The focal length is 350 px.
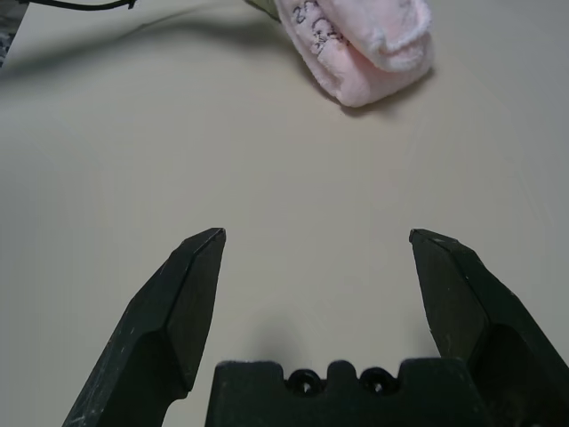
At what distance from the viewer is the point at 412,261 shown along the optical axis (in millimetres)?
197

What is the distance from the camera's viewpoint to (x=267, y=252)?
0.198 meters

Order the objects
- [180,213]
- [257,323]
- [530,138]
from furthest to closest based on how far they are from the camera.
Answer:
1. [530,138]
2. [180,213]
3. [257,323]

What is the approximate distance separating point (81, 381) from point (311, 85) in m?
0.280

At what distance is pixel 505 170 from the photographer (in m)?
0.253

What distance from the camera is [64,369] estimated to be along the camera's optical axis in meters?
0.152

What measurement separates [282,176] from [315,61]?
0.437 feet

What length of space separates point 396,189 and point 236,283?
12.5cm

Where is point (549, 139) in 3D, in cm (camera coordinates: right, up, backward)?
(21.9, 6.1, -28.2)

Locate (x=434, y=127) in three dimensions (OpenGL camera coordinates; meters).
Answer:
(0.126, 0.070, -0.285)

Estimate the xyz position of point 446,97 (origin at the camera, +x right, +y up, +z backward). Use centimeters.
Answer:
(15.2, 10.7, -31.9)

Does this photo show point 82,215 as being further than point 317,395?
Yes

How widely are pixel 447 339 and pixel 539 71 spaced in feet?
1.292

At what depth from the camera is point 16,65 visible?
33.0 cm

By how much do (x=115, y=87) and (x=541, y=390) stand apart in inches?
13.64

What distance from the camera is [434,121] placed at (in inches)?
11.46

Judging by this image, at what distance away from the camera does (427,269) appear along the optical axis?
0.355 ft

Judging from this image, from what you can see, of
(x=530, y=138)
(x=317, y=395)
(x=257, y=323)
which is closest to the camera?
(x=317, y=395)

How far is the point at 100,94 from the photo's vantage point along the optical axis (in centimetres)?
30.1

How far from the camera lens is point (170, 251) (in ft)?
0.641

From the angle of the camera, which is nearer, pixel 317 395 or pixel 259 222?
pixel 317 395

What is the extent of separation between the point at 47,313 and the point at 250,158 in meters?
0.151
